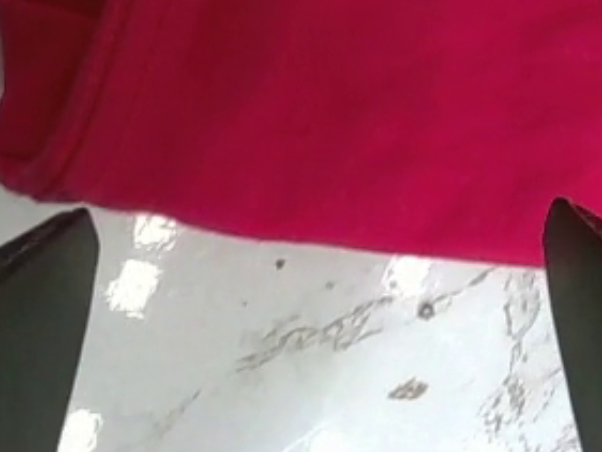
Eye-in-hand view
How far off is pixel (495, 371) from whoever took this picture? Answer in meters.
=> 0.236
If you measured from the camera, would pixel (86, 403) or pixel (78, 176) be closer?
=> pixel (78, 176)
Measure how far pixel (495, 371) and pixel (78, 176) are from each other. Answer in meters.
=> 0.133
